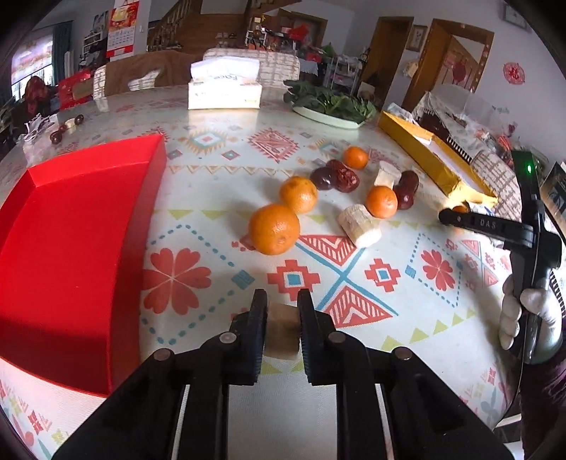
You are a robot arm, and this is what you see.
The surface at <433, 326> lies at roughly 14.0 centimeters from the camera.
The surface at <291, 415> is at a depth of 9.1 centimeters.
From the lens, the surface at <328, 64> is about 282.4 centimeters away.
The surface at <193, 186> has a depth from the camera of 19.2 centimeters.
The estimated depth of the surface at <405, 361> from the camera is 5.9 centimeters.
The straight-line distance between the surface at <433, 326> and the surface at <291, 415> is 13.4 centimeters.
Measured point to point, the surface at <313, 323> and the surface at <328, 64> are 417.4 centimeters apart.
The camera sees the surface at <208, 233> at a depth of 16.1 centimeters.
